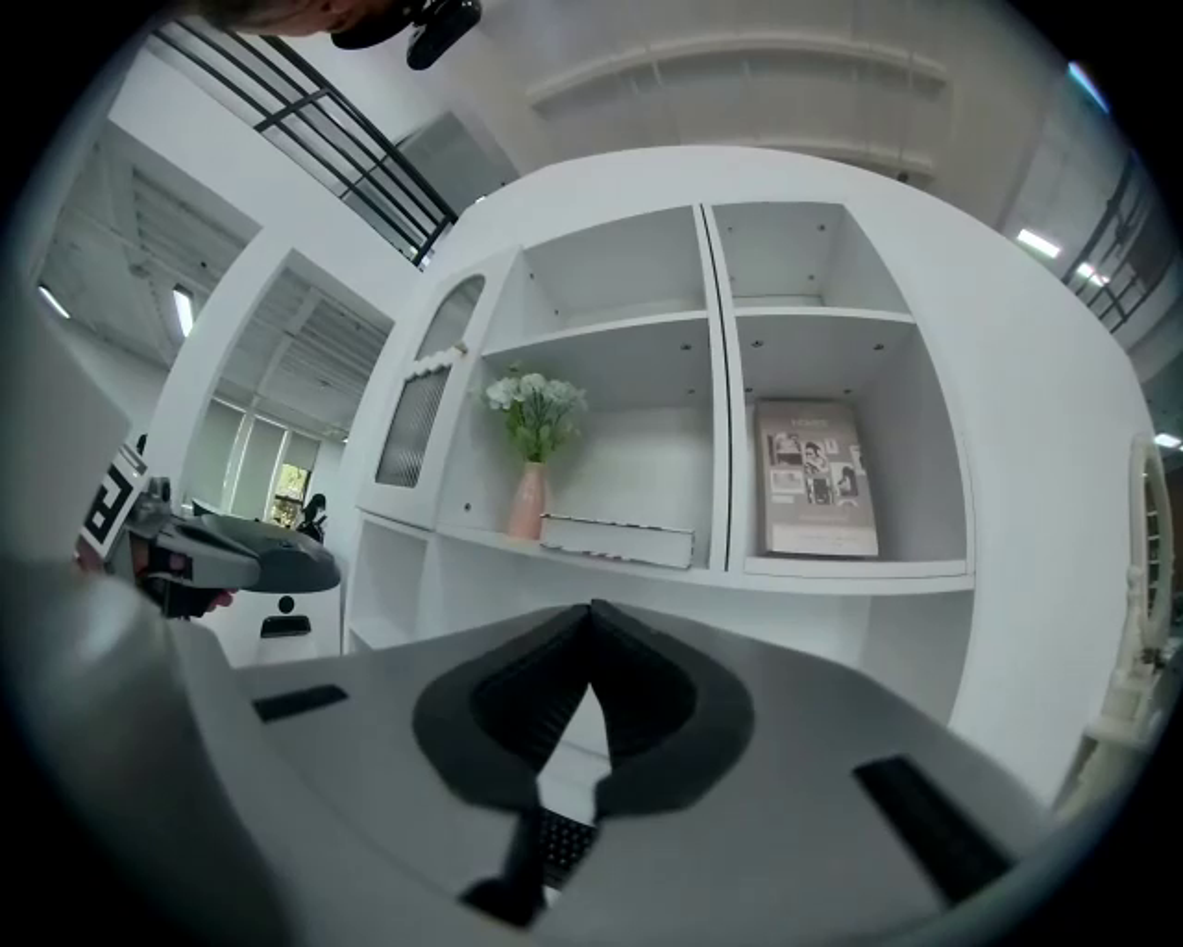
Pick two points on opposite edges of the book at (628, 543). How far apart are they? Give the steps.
Physical size ≈ 15.9 cm
Endpoints: (542, 533), (691, 551)
Size in pixels = √((691 − 542)² + (551 − 533)²) = 150 px
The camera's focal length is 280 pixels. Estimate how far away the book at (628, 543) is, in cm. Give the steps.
Depth = focal length × physical size ÷ size in pixels = 280 × 15.9 ÷ 150 = 29.7 cm
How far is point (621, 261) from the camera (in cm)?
54.3
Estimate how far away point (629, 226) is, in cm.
45.8
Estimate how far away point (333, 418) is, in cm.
350.6
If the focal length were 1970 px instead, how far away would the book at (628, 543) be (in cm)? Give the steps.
Depth = focal length × physical size ÷ size in pixels = 1970 × 15.9 ÷ 150 = 208.8 cm
